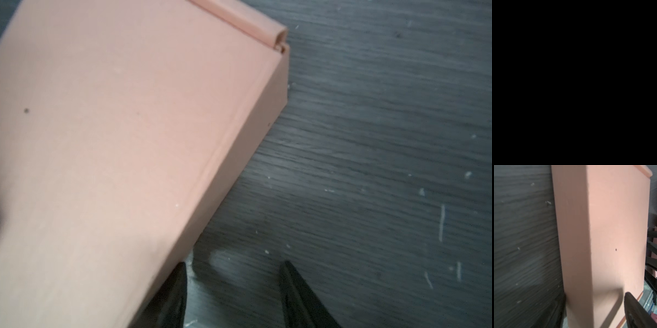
Q: In three-dimensional space, how far apart are pixel 624,215 and the box at 602,219?
A: It comes to 1.2 in.
Q: How far is pixel 525,169 to pixel 549,313?
A: Roughly 3.8 in in a straight line.
Q: Find the distance between pixel 599,230 and pixel 531,214.
A: Roughly 2.1 in.
Q: Say whether pixel 599,230 is located less than 5.7 in from the camera that shot this. Yes or no?
A: Yes
Q: Depth estimate for the box at 602,219, please.
A: I'd estimate 2.6 in.
Q: What is the distance between the camera and pixel 503,254?
A: 3.1 in or so.
Q: Tell me how far into the scene pixel 531,214 sits, measured from the camera.
A: I'd say 3.2 in.
